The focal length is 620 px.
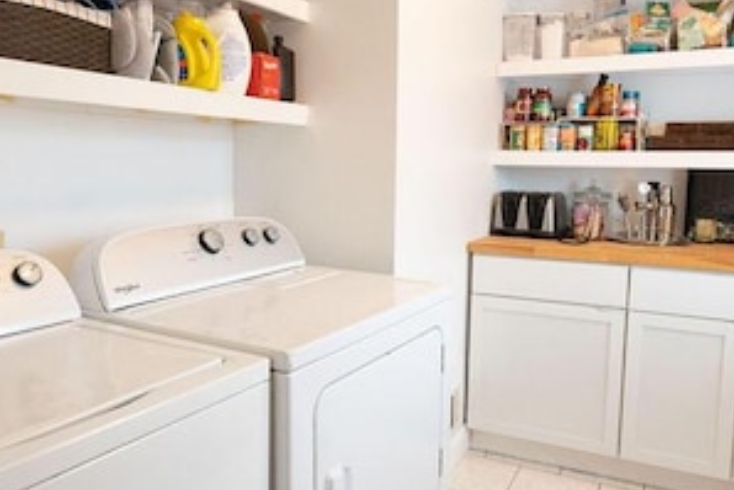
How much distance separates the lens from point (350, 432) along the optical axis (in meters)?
1.30

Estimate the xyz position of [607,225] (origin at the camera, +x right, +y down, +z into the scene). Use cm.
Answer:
(114, -10, 287)

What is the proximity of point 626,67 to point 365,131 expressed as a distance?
1.27 meters

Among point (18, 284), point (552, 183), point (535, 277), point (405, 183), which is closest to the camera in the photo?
point (18, 284)

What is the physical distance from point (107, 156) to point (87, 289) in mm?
528

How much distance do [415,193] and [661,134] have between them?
134cm

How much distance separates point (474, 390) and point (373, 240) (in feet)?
3.30

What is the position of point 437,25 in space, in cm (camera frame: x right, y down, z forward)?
(26, -79, 220)

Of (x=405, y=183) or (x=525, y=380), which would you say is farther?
(x=525, y=380)

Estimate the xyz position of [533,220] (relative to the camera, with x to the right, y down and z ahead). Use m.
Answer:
(0.77, -0.12, 2.79)

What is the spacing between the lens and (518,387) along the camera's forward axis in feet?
8.49

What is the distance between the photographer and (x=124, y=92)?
1.42m

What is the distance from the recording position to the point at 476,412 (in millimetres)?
2669

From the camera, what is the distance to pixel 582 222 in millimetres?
2733

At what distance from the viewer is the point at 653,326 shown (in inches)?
91.7

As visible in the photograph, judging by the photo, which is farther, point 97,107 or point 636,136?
point 636,136

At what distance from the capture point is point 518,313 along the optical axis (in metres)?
2.57

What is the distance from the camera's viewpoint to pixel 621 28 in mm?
2692

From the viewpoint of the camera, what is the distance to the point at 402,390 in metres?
1.49

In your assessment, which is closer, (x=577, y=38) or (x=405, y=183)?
(x=405, y=183)

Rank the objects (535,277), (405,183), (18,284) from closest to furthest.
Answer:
(18,284) < (405,183) < (535,277)

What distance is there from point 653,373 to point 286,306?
160 centimetres

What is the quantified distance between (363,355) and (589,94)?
206 cm
